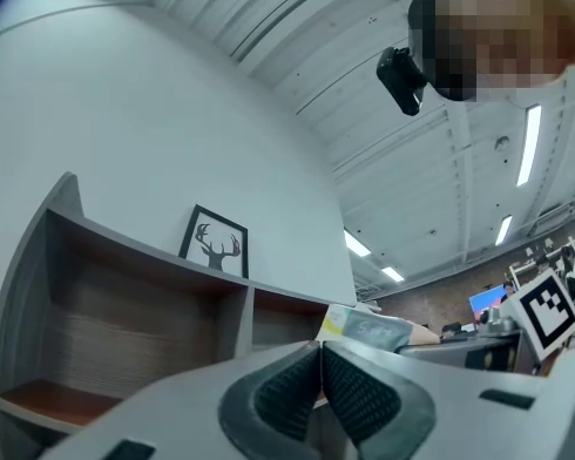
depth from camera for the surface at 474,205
The distance from the camera to the surface at 474,205 is 2.007 m.
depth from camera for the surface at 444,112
The distance from the camera to the surface at 444,112 is 1.186 m.
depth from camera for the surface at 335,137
The distance from the camera to the surface at 335,137 is 1.618 m.
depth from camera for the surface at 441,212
The distance from the camera to the surface at 441,212 is 2.303 m.
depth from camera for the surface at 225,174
The distance from the camera to the surface at 225,174 is 0.554 m.
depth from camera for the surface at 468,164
The distance from the camera to the surface at 468,164 is 1.397 m.
